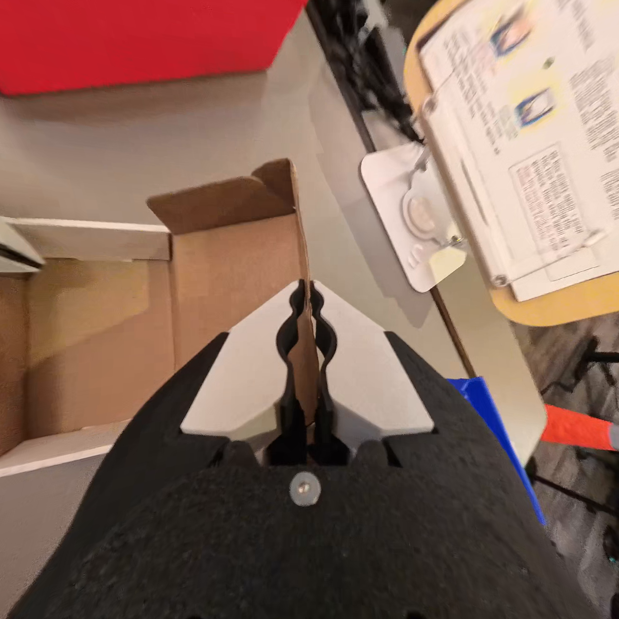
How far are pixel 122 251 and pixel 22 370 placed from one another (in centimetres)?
11.1

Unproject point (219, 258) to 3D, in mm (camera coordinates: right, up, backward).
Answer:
(-66, 37, -191)

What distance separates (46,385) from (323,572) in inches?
10.23

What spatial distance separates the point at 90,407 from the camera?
0.692ft

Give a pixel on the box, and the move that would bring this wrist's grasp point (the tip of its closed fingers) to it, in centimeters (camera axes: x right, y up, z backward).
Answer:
(87,239), offset (-16.4, 3.7, -4.1)

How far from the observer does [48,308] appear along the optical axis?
0.669 ft

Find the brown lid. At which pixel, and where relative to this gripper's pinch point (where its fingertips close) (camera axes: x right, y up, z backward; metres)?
(234, 284), offset (-0.052, 0.002, -0.031)

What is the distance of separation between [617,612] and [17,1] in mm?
2470

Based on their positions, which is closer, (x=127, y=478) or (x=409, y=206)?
(x=127, y=478)

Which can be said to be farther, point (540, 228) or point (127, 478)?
point (540, 228)

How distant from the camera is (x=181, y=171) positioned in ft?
0.870

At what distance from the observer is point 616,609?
1.202m

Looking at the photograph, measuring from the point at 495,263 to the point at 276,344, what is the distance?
286mm

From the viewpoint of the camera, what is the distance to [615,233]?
0.801 ft

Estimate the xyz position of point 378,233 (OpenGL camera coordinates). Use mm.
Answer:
(103, 113, -386)

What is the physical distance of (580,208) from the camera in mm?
247

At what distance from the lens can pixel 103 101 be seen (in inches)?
9.44

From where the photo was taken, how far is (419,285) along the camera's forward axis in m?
0.408

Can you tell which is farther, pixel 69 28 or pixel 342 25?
pixel 342 25
